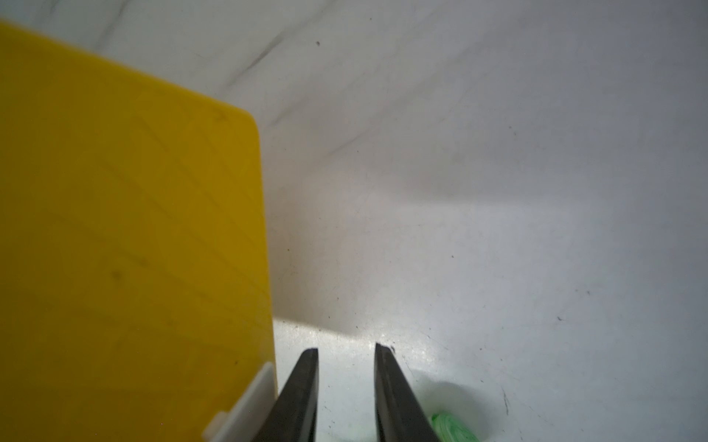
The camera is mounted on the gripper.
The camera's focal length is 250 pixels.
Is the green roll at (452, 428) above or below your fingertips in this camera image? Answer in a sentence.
In the camera image, the green roll at (452, 428) is below the fingertips.
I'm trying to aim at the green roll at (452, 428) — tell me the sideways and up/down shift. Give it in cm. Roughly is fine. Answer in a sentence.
The end effector points straight at the green roll at (452, 428) after shifting 6 cm to the right and 8 cm down.
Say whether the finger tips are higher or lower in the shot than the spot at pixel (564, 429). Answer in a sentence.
In the shot, the finger tips appear higher than the spot at pixel (564, 429).
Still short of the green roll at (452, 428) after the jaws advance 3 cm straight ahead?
No.
